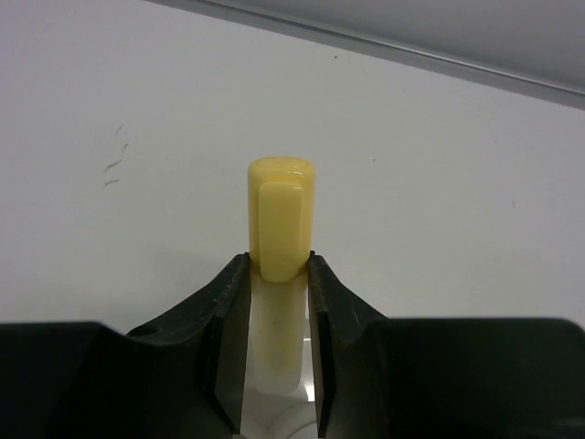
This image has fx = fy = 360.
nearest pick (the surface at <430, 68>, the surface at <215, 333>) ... the surface at <215, 333>
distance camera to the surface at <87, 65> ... 0.364 metres
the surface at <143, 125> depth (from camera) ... 0.336 metres
